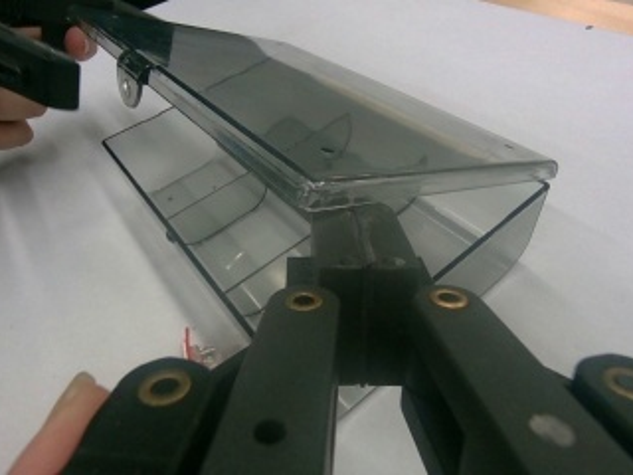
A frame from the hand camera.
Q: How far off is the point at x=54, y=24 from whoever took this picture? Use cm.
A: 24.5 cm
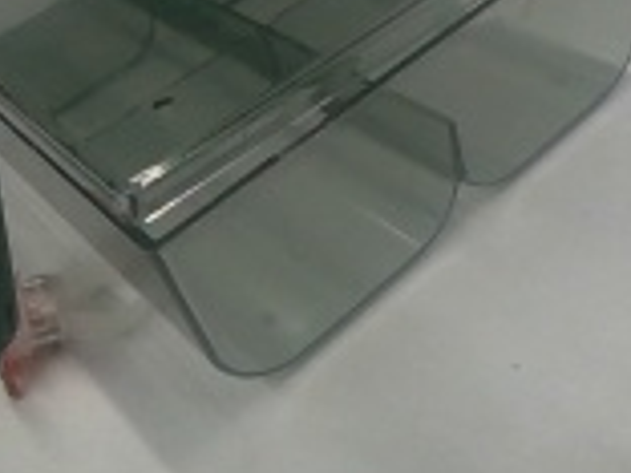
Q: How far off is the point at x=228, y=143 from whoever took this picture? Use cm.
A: 13.9 cm
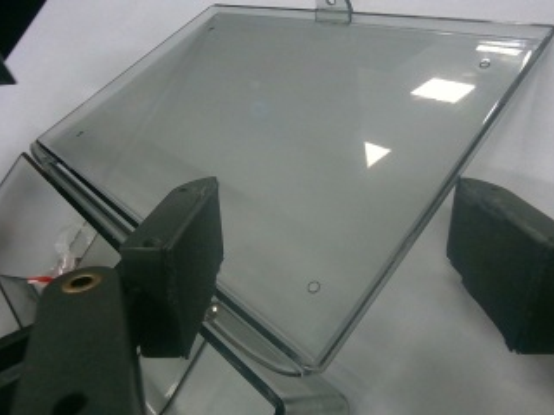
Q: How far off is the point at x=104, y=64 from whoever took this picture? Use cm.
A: 28.9 cm
